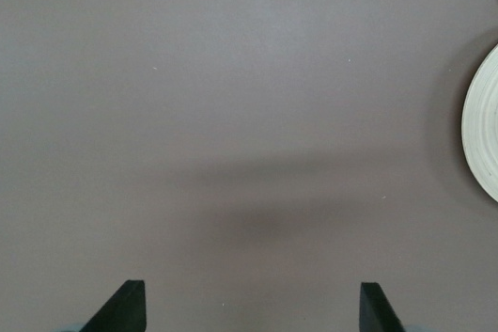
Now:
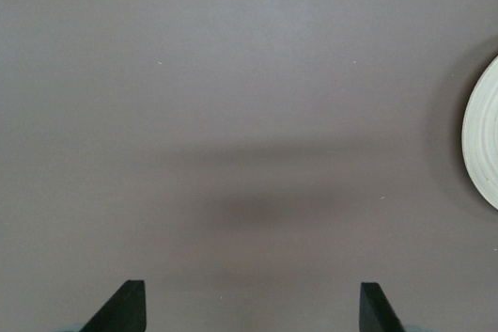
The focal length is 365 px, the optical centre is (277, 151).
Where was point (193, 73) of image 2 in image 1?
[188, 77]
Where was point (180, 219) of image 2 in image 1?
[180, 225]
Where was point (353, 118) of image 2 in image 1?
[350, 117]
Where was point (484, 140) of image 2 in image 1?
[484, 135]
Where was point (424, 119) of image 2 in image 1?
[422, 116]
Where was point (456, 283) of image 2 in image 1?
[463, 283]
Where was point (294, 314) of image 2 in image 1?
[298, 319]
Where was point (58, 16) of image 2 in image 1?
[54, 25]
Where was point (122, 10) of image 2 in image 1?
[116, 17]
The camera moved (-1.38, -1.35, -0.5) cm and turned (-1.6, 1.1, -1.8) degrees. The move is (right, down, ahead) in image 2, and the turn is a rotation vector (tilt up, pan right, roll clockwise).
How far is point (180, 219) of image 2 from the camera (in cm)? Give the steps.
In image 1: (180, 225)
Lens distortion: small
Corrected for the turn = (180, 225) rotated by (1.6, -1.1, 1.8) degrees = (171, 212)
Disparity in x = 171 - 180 = -9 px, too small to triangulate
Depth ≈ 57.4 cm
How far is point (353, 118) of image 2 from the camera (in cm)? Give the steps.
In image 1: (350, 117)
Lens distortion: small
Corrected for the turn = (350, 117) rotated by (1.6, -1.1, 1.8) degrees = (344, 109)
Disparity in x = 344 - 353 = -9 px, too small to triangulate
Depth ≈ 54.1 cm
